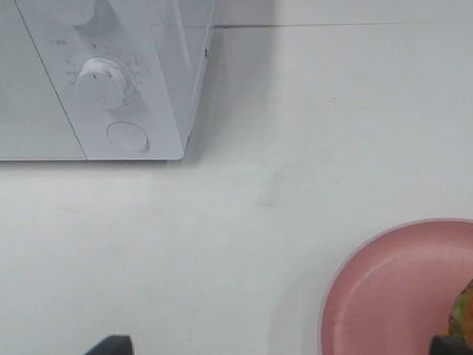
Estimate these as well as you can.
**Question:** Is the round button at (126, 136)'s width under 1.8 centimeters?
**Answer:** no

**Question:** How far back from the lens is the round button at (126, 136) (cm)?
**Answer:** 48.5 centimeters

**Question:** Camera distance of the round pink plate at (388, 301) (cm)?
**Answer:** 42.0 centimeters

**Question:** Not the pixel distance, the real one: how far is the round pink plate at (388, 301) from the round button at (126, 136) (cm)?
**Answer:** 27.0 centimeters

